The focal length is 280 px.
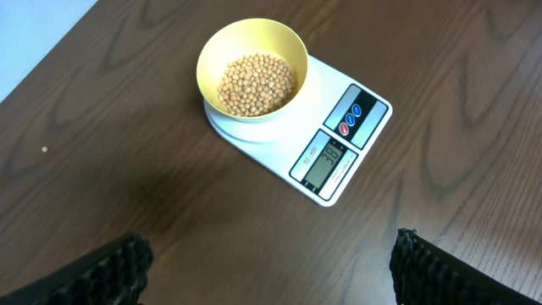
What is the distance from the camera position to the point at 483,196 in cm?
30.6

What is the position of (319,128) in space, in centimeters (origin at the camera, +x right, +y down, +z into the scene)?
(5.4, -3.0, 32.4)

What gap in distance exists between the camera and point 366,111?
330 mm

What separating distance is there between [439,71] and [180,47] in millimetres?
360

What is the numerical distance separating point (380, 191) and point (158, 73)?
0.338 metres

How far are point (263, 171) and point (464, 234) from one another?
0.232m

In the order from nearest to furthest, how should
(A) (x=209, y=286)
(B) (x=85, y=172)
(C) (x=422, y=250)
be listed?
(C) (x=422, y=250) < (A) (x=209, y=286) < (B) (x=85, y=172)

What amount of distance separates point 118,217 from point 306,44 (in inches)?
13.17

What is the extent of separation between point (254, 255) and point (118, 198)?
0.606 feet

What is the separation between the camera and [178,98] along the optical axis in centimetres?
37.7

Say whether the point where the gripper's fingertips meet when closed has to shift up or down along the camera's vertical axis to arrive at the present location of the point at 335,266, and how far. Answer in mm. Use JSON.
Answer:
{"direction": "down", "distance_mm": 88}

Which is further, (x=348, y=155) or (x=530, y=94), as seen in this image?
(x=530, y=94)

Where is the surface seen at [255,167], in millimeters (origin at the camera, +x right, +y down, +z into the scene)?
(-22, 17, 338)

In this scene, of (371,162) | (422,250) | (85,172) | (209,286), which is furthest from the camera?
(85,172)

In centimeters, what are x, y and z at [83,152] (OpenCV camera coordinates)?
(-25.4, -0.2, 36.4)

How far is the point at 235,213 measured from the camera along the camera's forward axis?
0.323 metres

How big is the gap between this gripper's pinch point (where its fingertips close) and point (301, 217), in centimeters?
22.6

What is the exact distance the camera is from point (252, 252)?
1.009ft

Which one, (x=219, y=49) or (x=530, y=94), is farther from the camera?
(x=530, y=94)

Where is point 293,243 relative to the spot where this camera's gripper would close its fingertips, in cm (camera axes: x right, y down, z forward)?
(2.3, 6.7, 21.2)

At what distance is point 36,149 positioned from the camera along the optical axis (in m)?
0.372

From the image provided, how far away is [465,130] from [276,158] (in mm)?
233

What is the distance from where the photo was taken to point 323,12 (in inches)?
15.81

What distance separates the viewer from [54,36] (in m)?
0.420

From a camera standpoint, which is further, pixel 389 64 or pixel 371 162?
pixel 389 64

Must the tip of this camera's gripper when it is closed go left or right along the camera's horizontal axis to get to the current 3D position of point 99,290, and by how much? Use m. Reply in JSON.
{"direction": "left", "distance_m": 0.047}

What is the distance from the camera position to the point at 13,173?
36.4 centimetres
